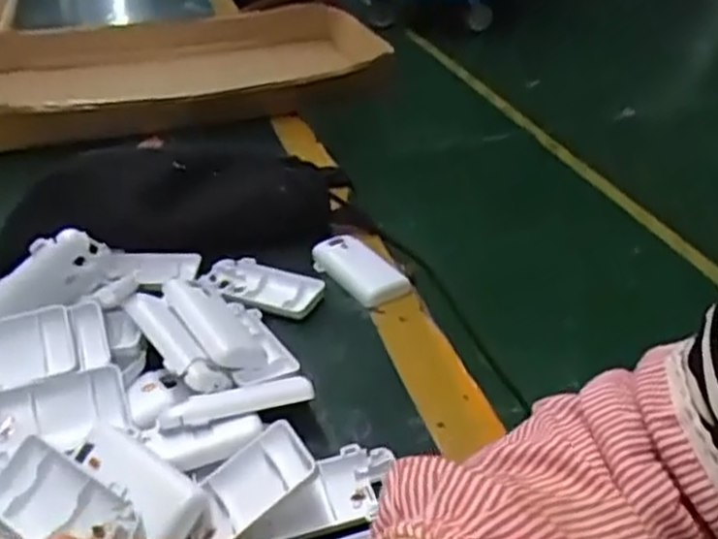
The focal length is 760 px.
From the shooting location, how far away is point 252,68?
133.9cm

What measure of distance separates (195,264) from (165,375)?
165mm

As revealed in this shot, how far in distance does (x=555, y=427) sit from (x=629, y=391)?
0.038 m

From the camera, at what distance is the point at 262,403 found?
0.459 m

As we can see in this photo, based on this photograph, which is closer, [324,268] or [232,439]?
[232,439]

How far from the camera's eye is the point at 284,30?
4.400 ft

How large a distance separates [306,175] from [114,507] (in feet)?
1.298

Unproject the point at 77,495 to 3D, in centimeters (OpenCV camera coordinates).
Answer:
(-14.8, 11.9, 40.0)

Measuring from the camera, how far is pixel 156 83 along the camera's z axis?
1.431m

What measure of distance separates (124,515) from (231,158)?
15.26 inches

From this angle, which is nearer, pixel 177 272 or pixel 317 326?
pixel 317 326

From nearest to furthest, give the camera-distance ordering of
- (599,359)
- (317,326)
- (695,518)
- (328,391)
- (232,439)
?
(695,518) → (232,439) → (328,391) → (317,326) → (599,359)

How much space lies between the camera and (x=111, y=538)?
0.391 m

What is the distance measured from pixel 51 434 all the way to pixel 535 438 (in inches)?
11.47

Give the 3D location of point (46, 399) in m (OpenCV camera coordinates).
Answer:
(-0.187, 0.078, 0.458)

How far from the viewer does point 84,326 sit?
1.612 feet

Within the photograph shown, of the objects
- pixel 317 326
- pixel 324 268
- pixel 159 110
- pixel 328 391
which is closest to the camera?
pixel 328 391

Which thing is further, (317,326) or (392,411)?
(317,326)

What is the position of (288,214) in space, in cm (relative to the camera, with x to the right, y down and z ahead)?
(-6.8, -5.3, 73.7)

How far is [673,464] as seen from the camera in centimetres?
31.0

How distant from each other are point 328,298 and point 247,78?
85.3cm

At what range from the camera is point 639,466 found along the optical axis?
31.6cm

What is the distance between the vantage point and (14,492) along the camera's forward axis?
1.363 ft
